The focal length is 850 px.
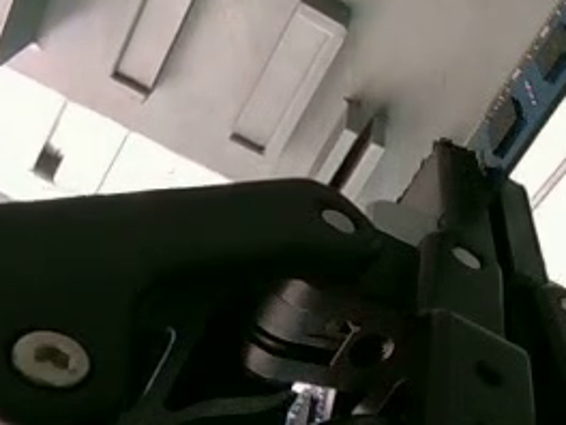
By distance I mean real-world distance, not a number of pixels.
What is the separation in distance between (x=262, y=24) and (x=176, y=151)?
2.26 inches

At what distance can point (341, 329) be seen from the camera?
0.373 feet

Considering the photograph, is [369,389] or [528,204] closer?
[369,389]

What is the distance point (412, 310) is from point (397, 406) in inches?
0.83

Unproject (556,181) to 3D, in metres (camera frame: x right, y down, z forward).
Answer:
(0.102, -0.012, 0.308)

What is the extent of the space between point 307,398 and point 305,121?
0.646 ft

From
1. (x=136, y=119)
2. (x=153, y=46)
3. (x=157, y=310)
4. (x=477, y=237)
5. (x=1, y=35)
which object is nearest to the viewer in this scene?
(x=157, y=310)

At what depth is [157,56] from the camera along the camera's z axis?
29.2 cm

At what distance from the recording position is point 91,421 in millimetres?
74

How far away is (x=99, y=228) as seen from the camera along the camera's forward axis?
0.097m

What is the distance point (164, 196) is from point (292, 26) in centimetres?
18.2

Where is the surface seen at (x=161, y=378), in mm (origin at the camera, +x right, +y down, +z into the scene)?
(-15, 20, 106)

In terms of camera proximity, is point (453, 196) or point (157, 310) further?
point (453, 196)

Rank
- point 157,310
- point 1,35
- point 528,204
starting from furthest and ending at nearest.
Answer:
point 1,35
point 528,204
point 157,310

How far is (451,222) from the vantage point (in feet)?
0.444

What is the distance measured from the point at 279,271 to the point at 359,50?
0.194 m

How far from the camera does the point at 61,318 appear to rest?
0.272 feet

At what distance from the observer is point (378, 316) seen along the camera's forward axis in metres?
0.112

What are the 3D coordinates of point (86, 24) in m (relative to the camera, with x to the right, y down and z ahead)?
(-0.064, -0.062, 0.298)

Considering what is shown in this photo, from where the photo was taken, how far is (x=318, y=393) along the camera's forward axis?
11.4 centimetres

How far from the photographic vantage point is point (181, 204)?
10.7 cm

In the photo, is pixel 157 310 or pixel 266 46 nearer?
pixel 157 310

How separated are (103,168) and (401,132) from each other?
113 millimetres
